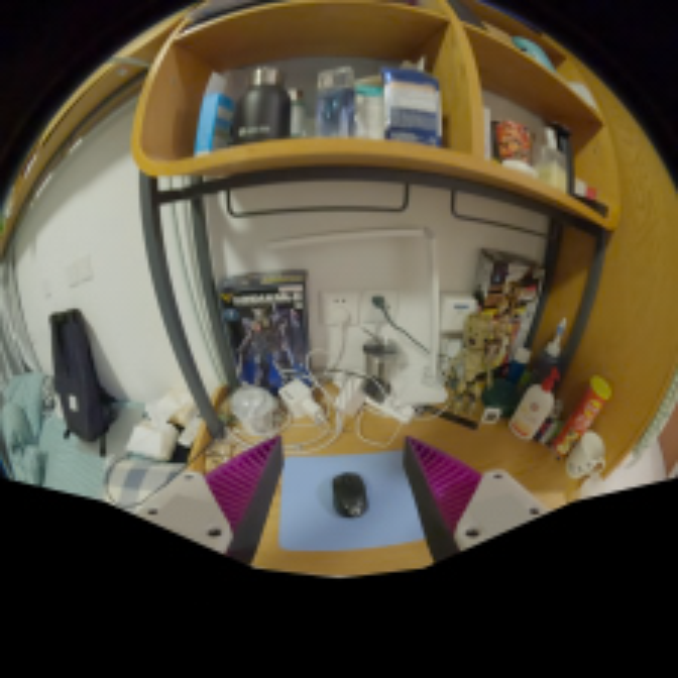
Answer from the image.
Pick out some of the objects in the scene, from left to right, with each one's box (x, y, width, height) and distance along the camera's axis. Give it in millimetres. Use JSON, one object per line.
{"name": "robot model box", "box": [218, 269, 91, 124], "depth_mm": 548}
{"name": "white desk lamp", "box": [269, 227, 179, 179], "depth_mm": 658}
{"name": "blue mouse pad", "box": [278, 451, 146, 100], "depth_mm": 393}
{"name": "white power adapter", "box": [278, 378, 46, 43], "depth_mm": 591}
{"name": "black computer mouse", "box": [333, 472, 36, 46], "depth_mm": 399}
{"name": "white power adapter", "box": [336, 375, 30, 43], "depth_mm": 571}
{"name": "metal cup", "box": [363, 339, 37, 64], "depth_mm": 607}
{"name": "robot model box", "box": [475, 248, 70, 115], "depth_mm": 538}

